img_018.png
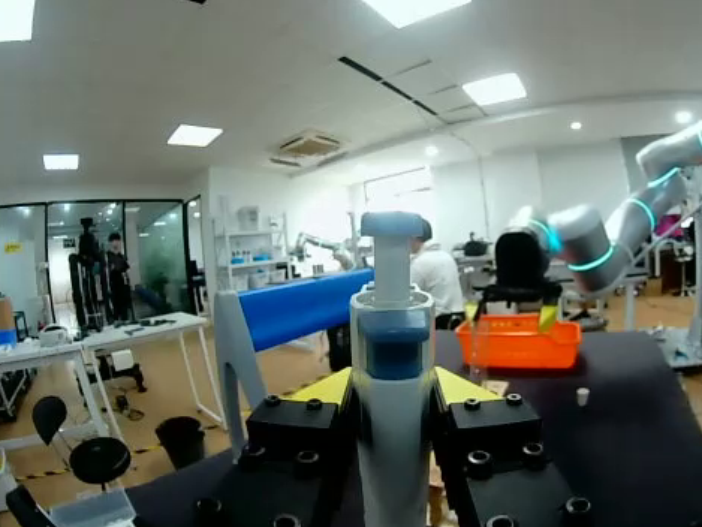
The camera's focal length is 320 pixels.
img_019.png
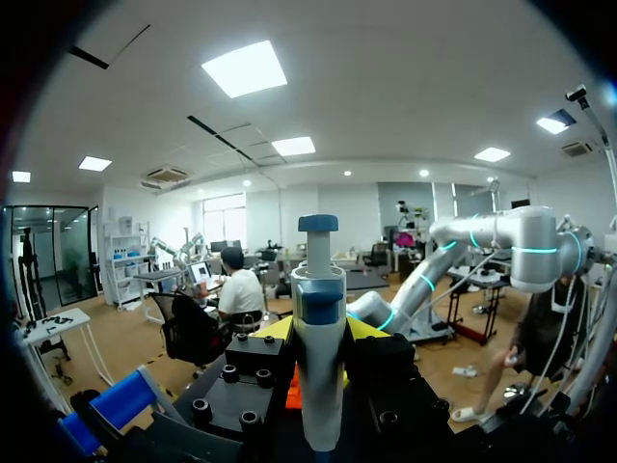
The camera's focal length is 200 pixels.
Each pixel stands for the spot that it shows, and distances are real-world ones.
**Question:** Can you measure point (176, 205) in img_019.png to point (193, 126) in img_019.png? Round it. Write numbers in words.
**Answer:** three hundred ninety-four centimetres

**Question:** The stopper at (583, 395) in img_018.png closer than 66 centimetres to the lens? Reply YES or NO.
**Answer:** YES

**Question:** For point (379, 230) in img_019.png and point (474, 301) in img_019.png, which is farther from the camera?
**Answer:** point (379, 230) in img_019.png

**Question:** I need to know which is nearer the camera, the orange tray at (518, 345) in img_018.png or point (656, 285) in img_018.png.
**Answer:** the orange tray at (518, 345) in img_018.png

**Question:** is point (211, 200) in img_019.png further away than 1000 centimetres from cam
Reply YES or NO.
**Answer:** NO

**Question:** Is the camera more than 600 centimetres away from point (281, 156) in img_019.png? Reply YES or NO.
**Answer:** NO

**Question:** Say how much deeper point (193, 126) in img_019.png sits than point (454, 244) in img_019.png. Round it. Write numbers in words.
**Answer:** one hundred twenty-eight centimetres

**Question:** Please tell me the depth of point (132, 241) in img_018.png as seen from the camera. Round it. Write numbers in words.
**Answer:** four hundred seventy-one centimetres

